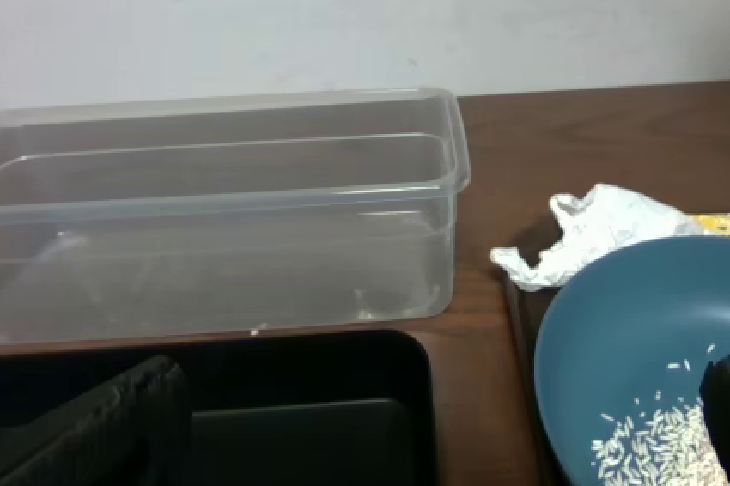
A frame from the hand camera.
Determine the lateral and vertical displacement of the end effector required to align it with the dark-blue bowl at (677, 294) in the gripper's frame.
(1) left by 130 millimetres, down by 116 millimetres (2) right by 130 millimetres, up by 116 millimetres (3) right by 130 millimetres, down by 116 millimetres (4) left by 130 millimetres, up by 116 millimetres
(3) right by 130 millimetres, down by 116 millimetres
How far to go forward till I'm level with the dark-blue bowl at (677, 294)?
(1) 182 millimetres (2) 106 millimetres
(1) 182 millimetres
